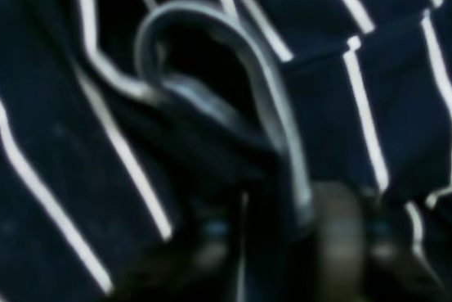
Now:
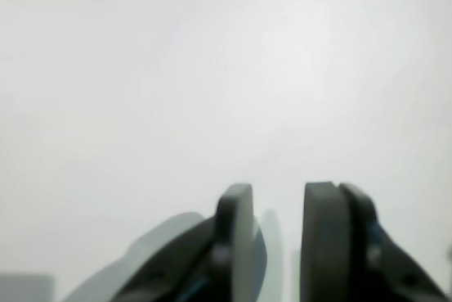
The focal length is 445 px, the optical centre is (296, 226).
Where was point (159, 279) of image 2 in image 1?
on the gripper
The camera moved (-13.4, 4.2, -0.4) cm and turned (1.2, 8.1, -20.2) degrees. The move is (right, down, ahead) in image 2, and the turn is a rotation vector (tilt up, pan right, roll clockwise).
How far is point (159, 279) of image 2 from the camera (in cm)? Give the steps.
Match in image 1: it moves with the camera, so can't triangulate
Estimated depth ≈ 8.5 cm
